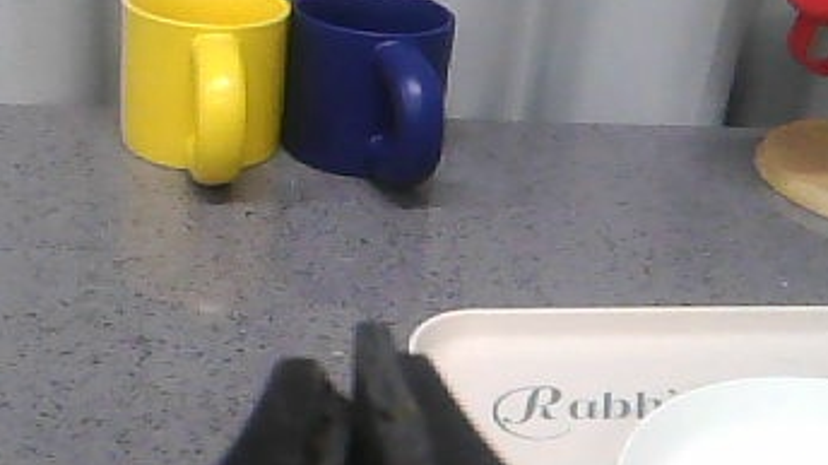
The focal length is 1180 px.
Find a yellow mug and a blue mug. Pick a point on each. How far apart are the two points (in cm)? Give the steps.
Yellow mug: at (203, 56), depth ≈ 57.1 cm
Blue mug: at (369, 51), depth ≈ 59.0 cm
Gap in the image plane ≈ 8.1 cm
Depth gap = 59.0 − 57.1 = 1.9 cm
Total distance = √(gap in the image plane² + depth gap²) = √(8.1² + 1.9²) = 8.3 cm
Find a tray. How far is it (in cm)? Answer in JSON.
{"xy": [554, 386], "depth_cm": 45.6}
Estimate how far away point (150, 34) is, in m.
0.59
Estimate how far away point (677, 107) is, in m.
0.73
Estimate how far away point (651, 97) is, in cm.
72.9
